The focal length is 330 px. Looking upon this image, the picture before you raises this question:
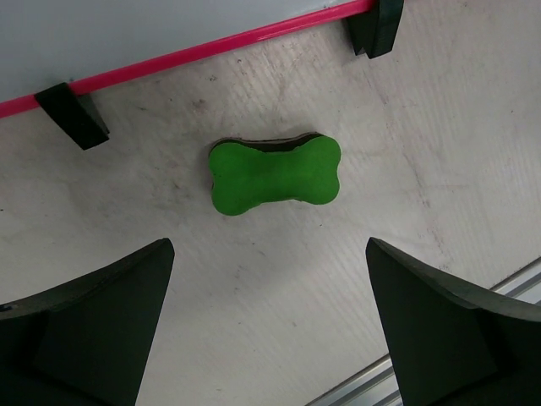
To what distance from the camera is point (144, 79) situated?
16.7 cm

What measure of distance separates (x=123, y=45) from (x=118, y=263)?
3.32 inches

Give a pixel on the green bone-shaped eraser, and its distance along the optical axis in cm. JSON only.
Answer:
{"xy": [275, 173], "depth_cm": 17.9}

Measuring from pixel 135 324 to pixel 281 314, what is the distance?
13.9 cm

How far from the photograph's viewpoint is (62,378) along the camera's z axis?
7.3cm

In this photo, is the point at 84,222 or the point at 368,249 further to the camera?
the point at 84,222

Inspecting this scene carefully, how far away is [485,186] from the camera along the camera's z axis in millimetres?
233

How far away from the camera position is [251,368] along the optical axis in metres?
0.25

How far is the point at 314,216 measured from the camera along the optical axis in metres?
0.21

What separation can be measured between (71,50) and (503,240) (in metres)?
0.30

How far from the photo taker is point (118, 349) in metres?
0.10

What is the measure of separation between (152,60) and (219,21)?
0.03 meters

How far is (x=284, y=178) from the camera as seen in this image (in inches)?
7.10

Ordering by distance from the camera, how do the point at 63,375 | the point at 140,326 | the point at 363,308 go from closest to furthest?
the point at 63,375, the point at 140,326, the point at 363,308

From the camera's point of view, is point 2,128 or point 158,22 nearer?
point 158,22

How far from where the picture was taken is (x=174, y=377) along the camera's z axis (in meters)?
0.24

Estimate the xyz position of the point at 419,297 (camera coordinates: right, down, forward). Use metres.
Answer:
(0.043, 0.026, 0.097)

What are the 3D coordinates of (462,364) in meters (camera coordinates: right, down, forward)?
(0.044, 0.036, 0.075)
